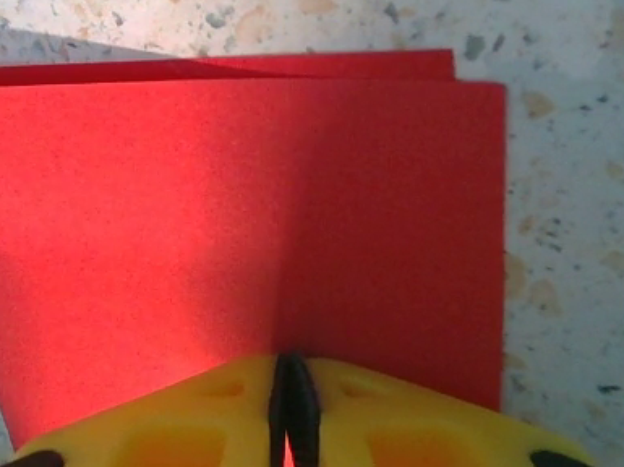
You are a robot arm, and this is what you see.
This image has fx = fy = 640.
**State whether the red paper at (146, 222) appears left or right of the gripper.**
In the photo, the red paper at (146, 222) is found to the left of the gripper.

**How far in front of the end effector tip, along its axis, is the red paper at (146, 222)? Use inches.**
Looking down the gripper's axis, the fingertips are behind the red paper at (146, 222) by 0.5 inches.

